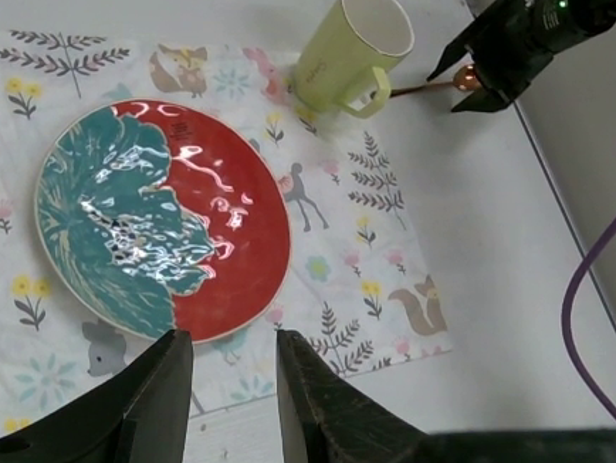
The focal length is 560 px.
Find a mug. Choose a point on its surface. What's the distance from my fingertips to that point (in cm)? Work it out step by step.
Where the fingertips would meet: pixel (230, 340), depth: about 14.9 cm
Mug: pixel (355, 50), depth: about 50.2 cm
Ahead = object depth - fingertip depth = 50.2 - 14.9 = 35.3 cm
Right of the fingertips: about 9.9 cm
Down from the fingertips: about -22.4 cm
Straight-line distance = sqrt(ahead^2 + right^2 + down^2) = sqrt(35.3^2 + 9.9^2 + (-22.4)^2) = 43.0 cm
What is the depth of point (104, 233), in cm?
43.4
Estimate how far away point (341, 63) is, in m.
0.518
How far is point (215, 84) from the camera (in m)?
0.540
